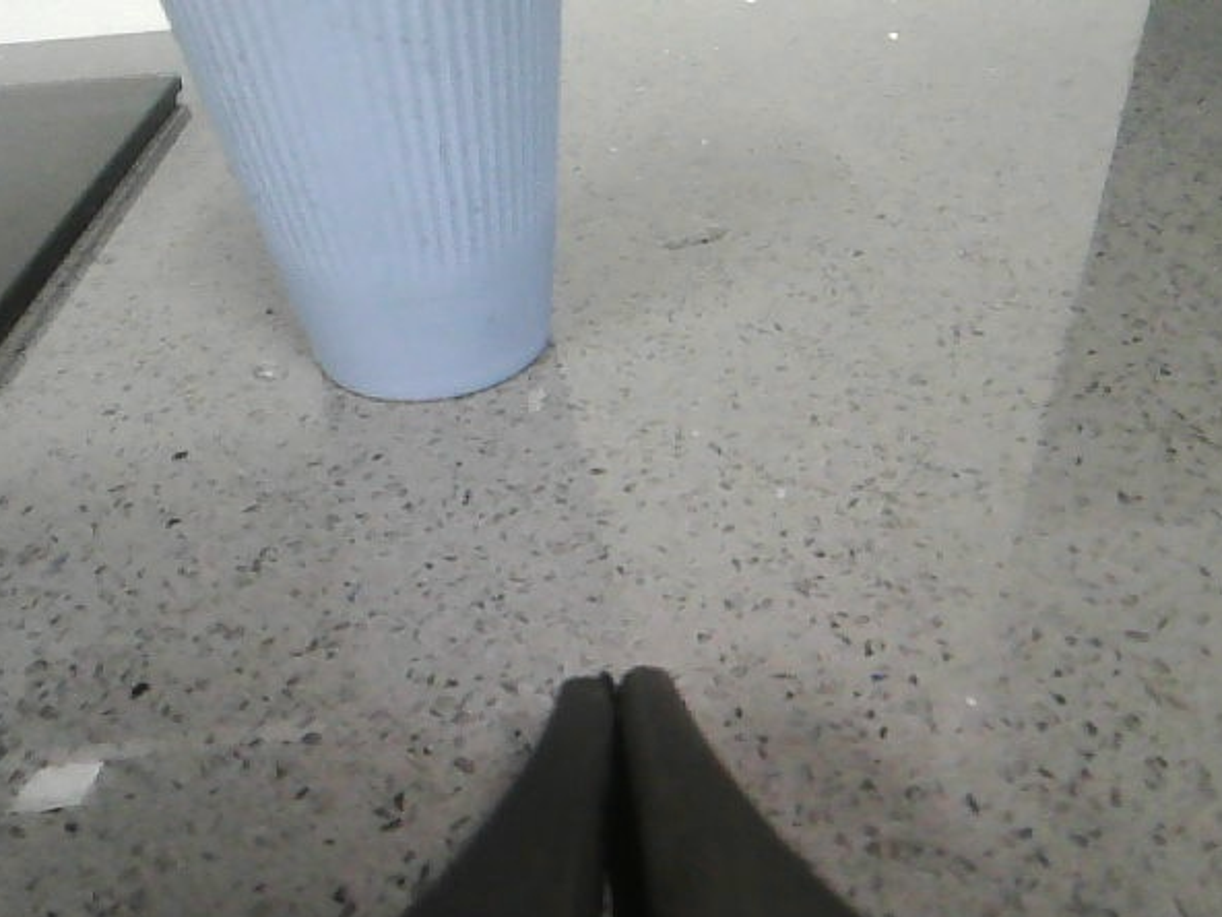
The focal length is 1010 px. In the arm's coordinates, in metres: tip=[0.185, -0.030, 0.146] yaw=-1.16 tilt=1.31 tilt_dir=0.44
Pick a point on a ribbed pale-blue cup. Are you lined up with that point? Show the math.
Ribbed pale-blue cup: at (380, 186)
Where the gripper would land, going straight down: (654, 885)
Gap right in the image ≈ -0.042 m
Gap up in the image ≈ 0.109 m
Image right, in the arm's axes = (cos(yaw), sin(yaw)) = (cos(-1.16), sin(-1.16)) = (0.399, -0.917)
Image up, in the arm's axes = (-sin(yaw), cos(yaw)) = (0.917, 0.399)
Move = gap right × image right + gap up × image up = -0.042 × (0.399, -0.917) + 0.109 × (0.917, 0.399) = (0.083, 0.082) m
Target = tip + move = (0.185, -0.030) + (0.083, 0.082) = (0.268, 0.052) m
Length of the move = √(0.083² + 0.082²) = 0.117 m
Lined up (within 0.02 m)? 0.117 ≥ 0.02, so no
